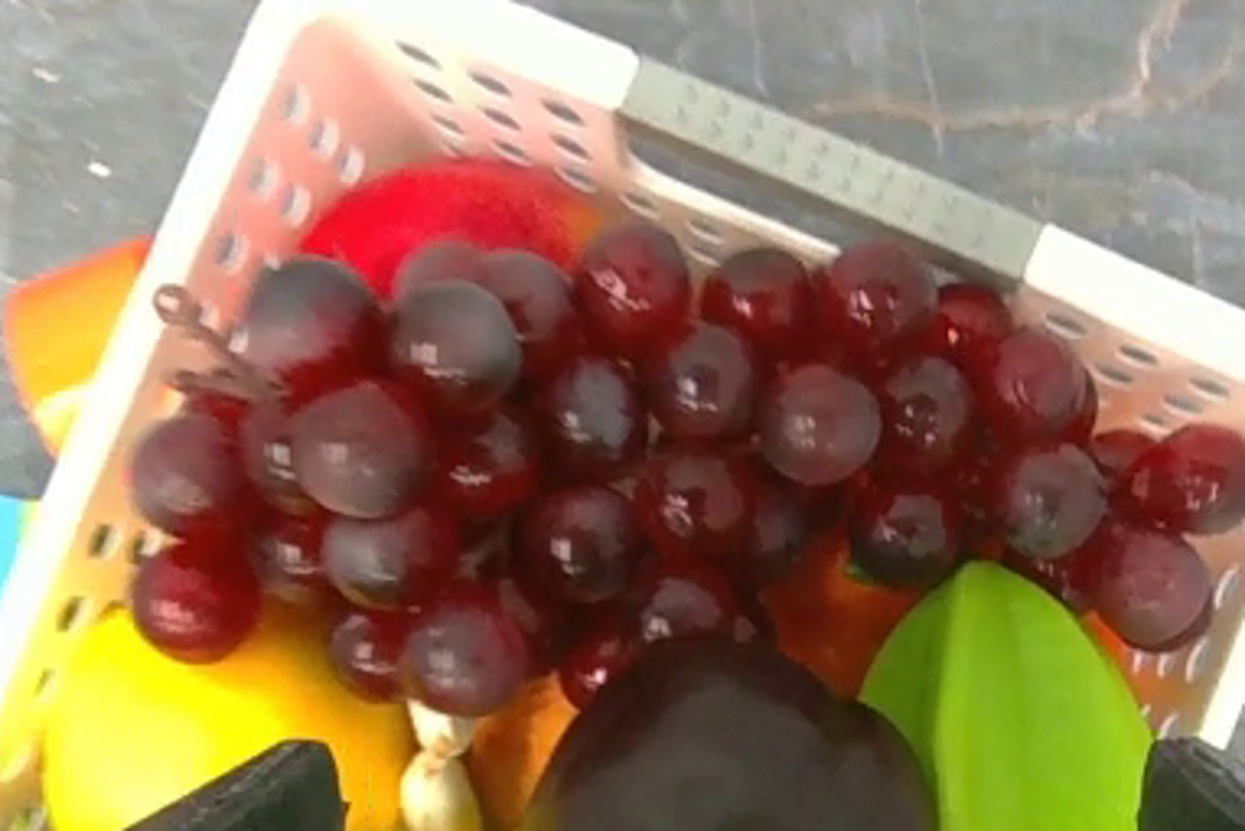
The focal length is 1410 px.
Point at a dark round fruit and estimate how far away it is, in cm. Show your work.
Pixel: (197, 584)
Endpoints: (128, 607), (262, 600)
Size in the image = sqrt((262 - 128)^2 + (607 - 600)^2) = 134 px
Real size: about 2.1 cm
Depth = focal length * real size / size in the image = 1410 * 2.1 / 134 = 22.1 cm
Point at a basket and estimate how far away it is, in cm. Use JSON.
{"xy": [399, 70], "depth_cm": 27.3}
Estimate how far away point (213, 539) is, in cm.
23.0
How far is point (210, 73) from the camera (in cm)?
33.4
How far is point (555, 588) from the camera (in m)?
0.24
